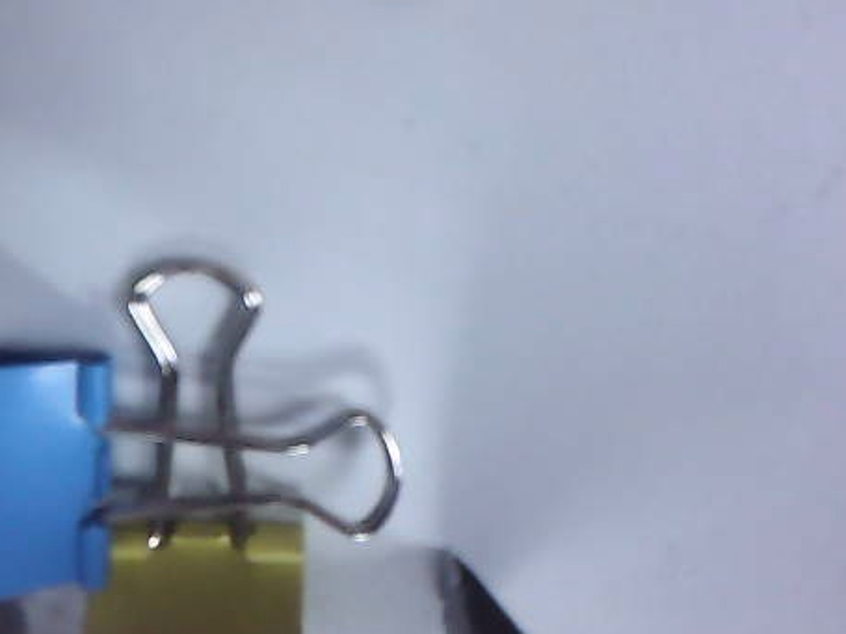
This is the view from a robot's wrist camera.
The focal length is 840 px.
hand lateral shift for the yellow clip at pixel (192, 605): left 4 millimetres
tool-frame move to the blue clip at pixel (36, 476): left 21 millimetres / up 14 millimetres / forward 4 millimetres
